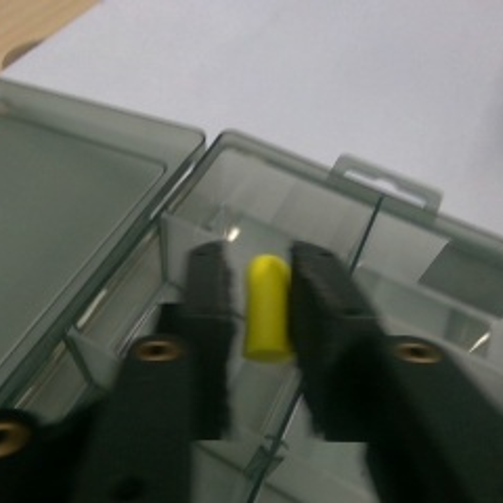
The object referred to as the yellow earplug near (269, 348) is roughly 0.021 meters long.
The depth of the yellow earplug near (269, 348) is 0.083 meters.
